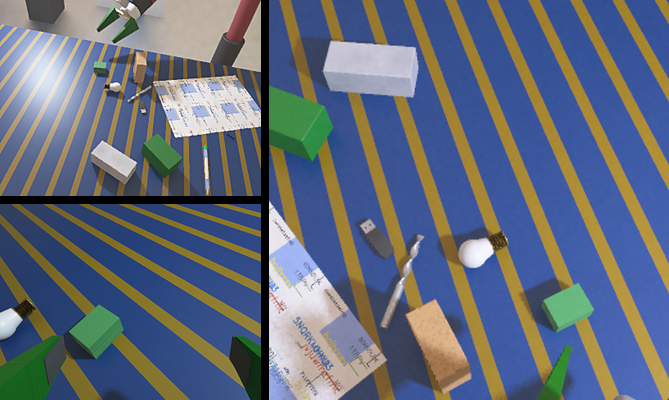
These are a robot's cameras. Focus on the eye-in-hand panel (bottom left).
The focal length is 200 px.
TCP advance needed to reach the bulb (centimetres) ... 8.9
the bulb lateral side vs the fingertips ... left
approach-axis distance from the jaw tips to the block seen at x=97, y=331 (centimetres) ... 7.0
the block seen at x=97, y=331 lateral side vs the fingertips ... left
